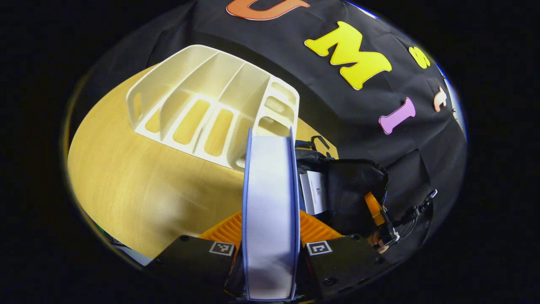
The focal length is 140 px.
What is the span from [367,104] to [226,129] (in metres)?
0.636

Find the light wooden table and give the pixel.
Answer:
(139, 190)

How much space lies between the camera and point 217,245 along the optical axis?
6.2 cm

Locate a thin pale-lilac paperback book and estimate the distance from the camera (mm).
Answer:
[270, 202], 100 mm

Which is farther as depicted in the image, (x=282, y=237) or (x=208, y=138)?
(x=208, y=138)

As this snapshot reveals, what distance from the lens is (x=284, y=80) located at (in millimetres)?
479

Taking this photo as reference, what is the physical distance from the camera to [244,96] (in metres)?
0.347

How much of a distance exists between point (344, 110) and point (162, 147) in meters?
0.720

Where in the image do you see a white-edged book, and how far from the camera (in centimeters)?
[312,192], 41.7 centimeters

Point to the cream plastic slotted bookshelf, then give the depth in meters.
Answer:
(215, 105), 0.354 meters

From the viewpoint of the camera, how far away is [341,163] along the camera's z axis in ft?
1.294

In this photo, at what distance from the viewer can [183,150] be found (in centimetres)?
25.6

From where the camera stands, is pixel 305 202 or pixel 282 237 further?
pixel 305 202

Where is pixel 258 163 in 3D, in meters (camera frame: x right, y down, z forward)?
(-0.010, 0.008, 0.120)

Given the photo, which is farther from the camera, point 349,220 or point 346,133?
point 346,133

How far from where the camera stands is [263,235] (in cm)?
8.4

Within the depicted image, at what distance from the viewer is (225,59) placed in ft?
0.772

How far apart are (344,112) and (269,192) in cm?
64.8

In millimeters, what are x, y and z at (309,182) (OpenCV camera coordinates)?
(130, 103, 426)

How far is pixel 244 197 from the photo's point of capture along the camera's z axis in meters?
0.100

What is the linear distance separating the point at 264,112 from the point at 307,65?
1.219 ft
